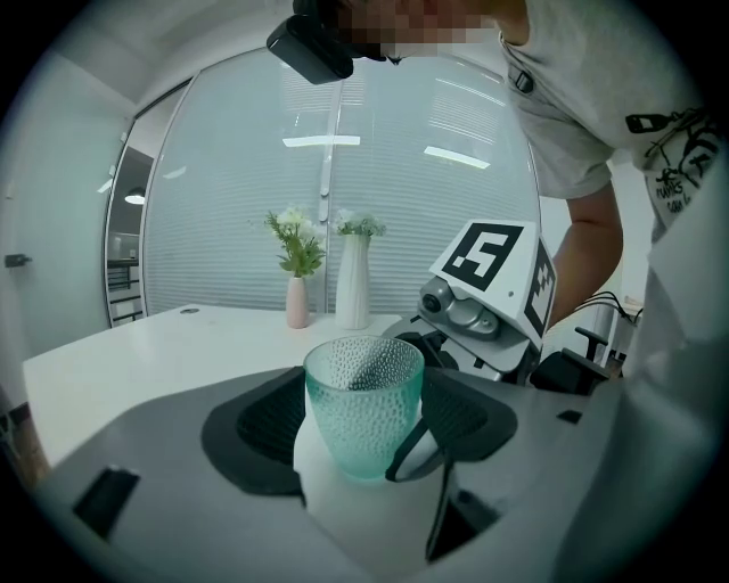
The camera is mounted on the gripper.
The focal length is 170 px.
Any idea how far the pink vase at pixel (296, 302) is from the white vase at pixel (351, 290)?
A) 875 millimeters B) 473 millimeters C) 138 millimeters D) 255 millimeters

C

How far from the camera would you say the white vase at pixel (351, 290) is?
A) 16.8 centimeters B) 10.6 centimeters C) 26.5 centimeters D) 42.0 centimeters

D

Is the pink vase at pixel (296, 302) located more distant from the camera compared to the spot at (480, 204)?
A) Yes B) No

B

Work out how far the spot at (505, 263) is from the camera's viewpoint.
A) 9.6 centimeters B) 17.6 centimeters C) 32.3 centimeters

A

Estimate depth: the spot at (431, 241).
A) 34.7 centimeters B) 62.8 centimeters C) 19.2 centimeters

B

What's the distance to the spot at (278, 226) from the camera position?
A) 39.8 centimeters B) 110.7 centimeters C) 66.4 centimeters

A

